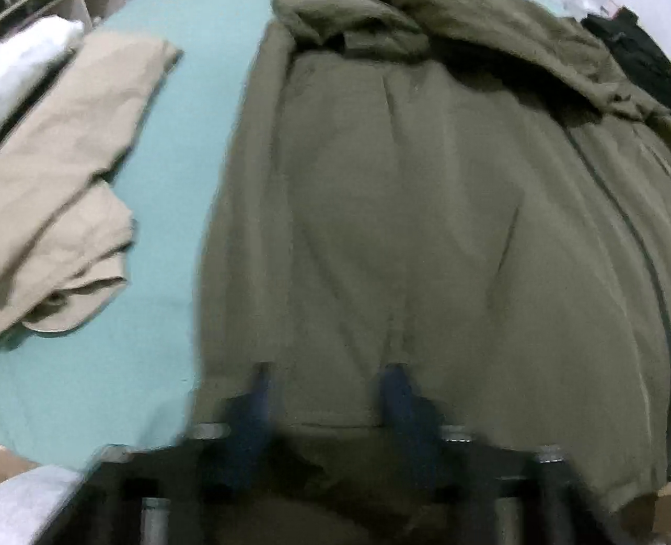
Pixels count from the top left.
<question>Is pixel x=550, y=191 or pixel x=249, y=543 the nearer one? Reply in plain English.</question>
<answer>Pixel x=249, y=543 is closest.</answer>
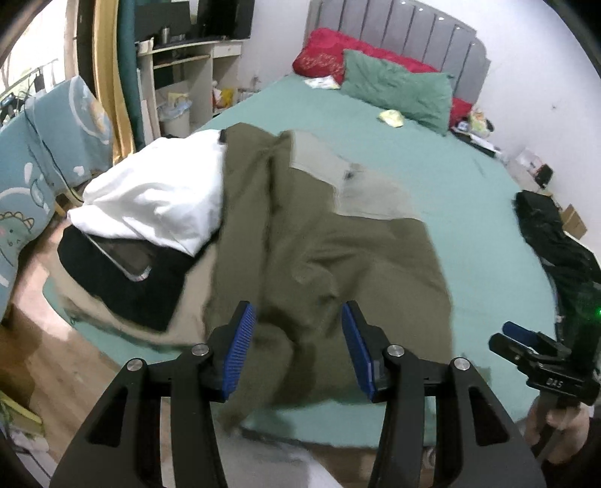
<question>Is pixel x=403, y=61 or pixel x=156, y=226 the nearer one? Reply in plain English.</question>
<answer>Pixel x=156, y=226 is closest.</answer>
